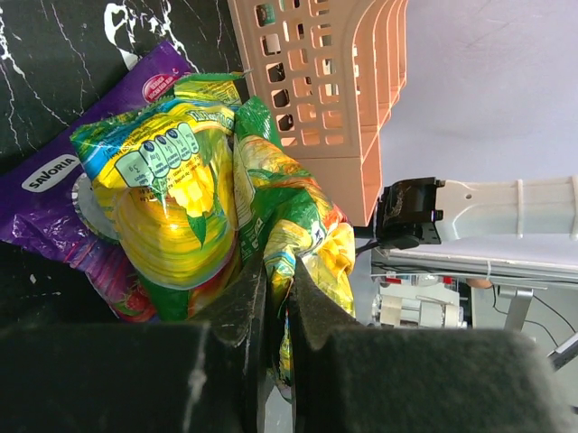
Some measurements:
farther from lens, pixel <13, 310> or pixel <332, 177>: pixel <332, 177>
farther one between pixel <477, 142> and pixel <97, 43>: pixel <477, 142>
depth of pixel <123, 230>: 12.5 cm
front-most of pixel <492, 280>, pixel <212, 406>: pixel <212, 406>
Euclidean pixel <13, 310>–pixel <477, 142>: 74.2 cm
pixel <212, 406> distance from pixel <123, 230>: 9.8 cm
